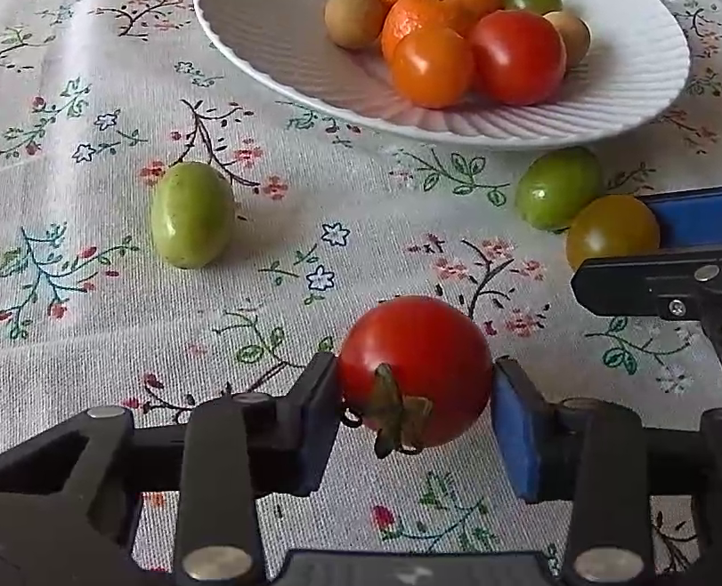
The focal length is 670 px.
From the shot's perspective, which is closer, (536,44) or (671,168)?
(536,44)

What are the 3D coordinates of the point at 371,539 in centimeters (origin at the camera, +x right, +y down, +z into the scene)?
(0.2, 6.1, 15.7)

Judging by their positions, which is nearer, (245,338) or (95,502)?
(95,502)

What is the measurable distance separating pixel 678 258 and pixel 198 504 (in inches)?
5.49

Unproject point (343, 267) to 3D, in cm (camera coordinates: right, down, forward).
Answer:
(-0.6, -0.8, 21.0)

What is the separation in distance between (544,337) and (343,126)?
4.41 inches

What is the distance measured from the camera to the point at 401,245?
217mm

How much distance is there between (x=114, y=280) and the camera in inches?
7.80

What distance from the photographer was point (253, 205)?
0.224 metres

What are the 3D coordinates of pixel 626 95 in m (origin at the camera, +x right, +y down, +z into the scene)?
(0.099, -0.073, 0.227)

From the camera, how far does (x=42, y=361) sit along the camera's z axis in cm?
17.9

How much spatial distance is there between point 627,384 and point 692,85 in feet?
0.616

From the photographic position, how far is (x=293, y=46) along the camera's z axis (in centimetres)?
24.4

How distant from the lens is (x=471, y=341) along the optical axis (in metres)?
0.142

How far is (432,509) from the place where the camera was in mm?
163

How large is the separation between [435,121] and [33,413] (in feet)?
0.500

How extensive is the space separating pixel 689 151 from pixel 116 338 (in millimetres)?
237

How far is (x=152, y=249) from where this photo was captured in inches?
8.18

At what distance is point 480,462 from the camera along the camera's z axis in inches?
6.76

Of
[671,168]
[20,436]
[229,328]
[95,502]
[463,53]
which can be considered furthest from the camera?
[671,168]

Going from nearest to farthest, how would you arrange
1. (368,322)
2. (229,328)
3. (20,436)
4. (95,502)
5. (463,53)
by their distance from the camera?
1. (95,502)
2. (368,322)
3. (20,436)
4. (229,328)
5. (463,53)

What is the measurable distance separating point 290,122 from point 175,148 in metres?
0.045
